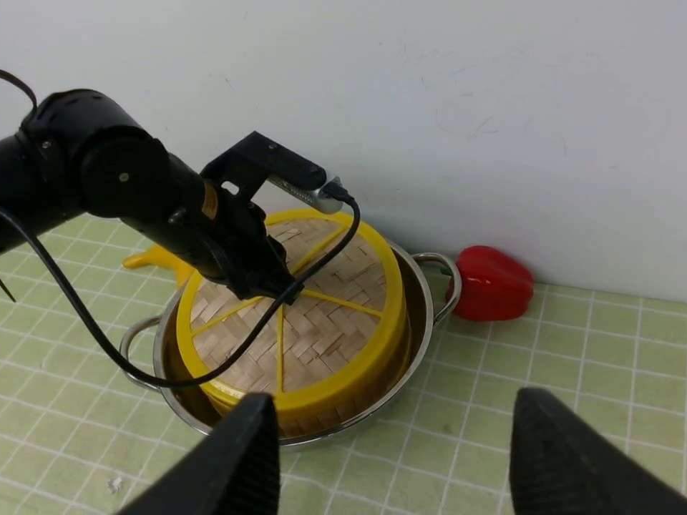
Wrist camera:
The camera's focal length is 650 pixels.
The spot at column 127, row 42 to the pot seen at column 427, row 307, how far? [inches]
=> 16.2 in
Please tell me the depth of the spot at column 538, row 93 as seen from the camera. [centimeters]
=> 56.2 cm
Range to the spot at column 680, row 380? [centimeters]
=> 60.9 cm
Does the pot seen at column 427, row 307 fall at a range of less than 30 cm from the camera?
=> no
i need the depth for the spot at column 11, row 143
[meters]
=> 0.392 m
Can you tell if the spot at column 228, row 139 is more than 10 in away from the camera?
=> yes
